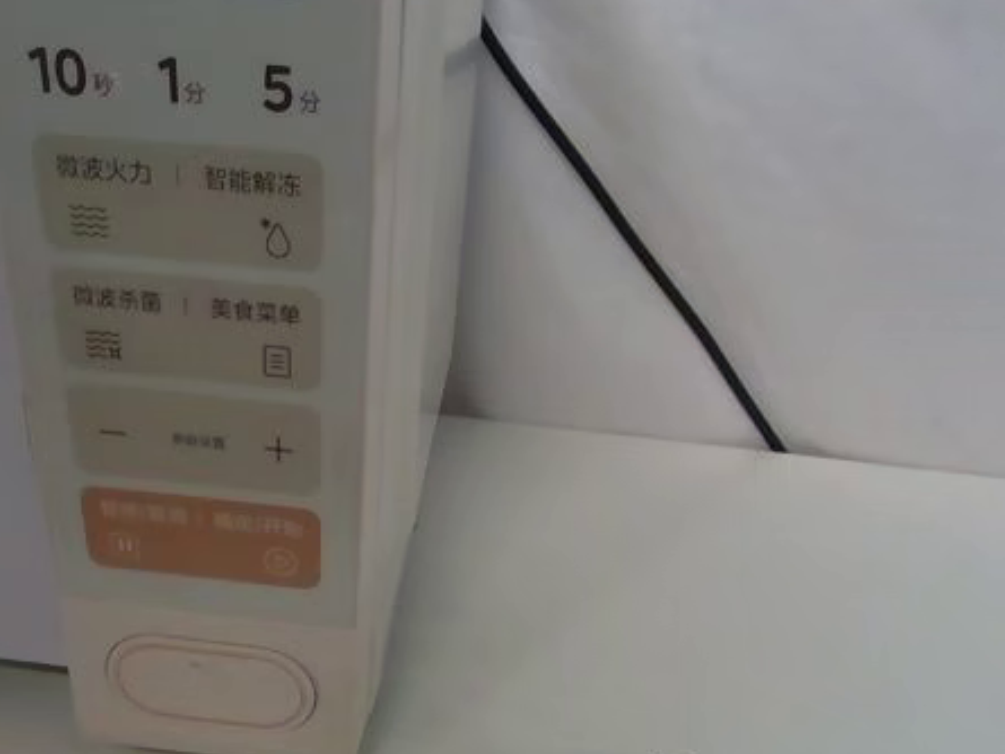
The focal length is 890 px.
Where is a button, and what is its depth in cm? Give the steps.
Position in the image: (215, 687)
Opposite edges: (108, 671), (312, 694)
Size in pixels = √((312 − 108)² + (694 − 671)²) = 205 px
True size ≈ 5.6 cm
Distance from the camera = focal length × true size / size in pixels = 890 × 5.6 / 205 = 24.3 cm
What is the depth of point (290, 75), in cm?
16.3
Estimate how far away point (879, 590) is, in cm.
38.5
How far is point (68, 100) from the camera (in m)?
0.168
